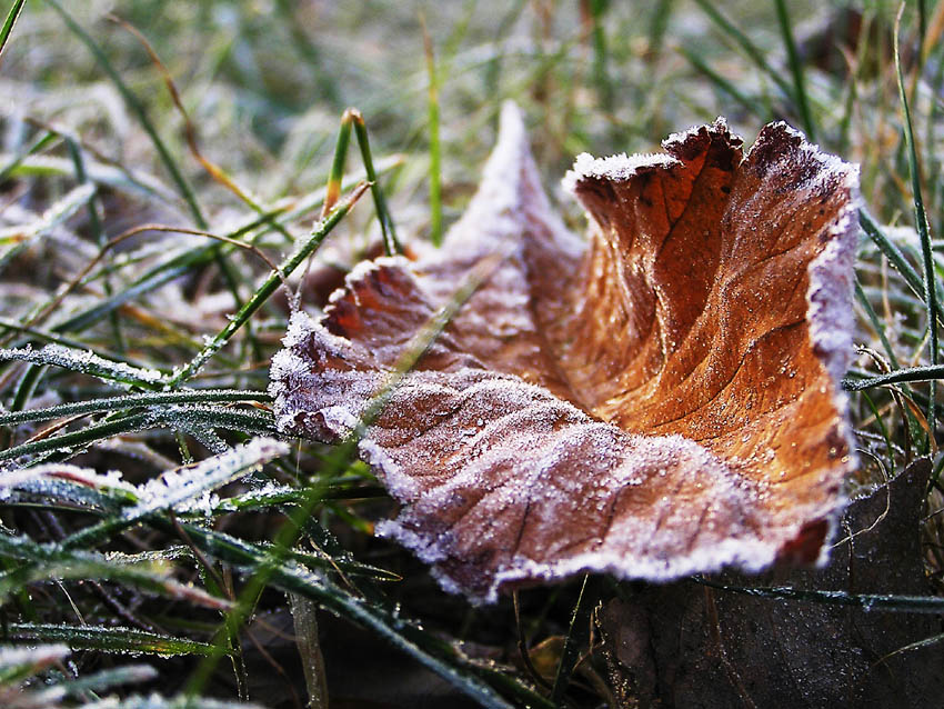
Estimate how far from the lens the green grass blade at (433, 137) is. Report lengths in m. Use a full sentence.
Relative to the camera, the green grass blade at (433, 137) sits at a depth of 0.197 metres.
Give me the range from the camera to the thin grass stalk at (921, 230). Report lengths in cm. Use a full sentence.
The thin grass stalk at (921, 230) lies at roughly 14.2 centimetres from the camera.
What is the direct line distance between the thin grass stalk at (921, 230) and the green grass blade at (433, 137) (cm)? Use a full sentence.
The distance separating the thin grass stalk at (921, 230) and the green grass blade at (433, 137) is roughly 8.6 centimetres.
